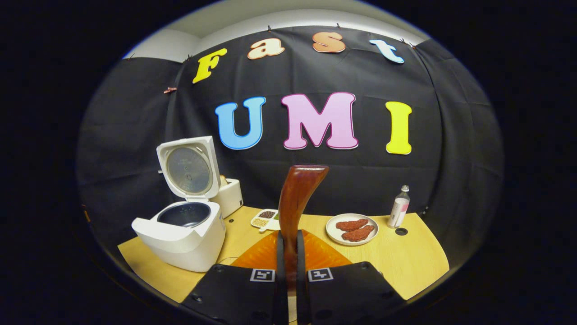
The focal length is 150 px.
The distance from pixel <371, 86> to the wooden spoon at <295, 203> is seventy-seven centimetres.
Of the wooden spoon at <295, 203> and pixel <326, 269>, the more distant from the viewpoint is the wooden spoon at <295, 203>.
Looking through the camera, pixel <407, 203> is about thirty-six centimetres away.
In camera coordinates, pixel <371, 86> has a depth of fifty-three centimetres.
